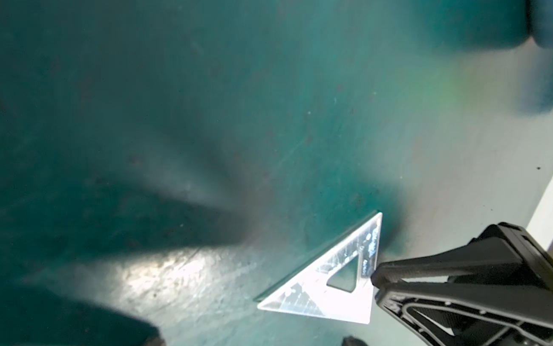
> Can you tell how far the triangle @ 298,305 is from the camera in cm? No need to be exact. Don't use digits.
Fourteen centimetres.
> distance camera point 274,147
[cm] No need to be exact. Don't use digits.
Ten centimetres.
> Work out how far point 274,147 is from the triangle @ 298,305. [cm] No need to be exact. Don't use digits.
Eight centimetres.
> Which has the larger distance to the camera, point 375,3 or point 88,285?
Point 375,3.
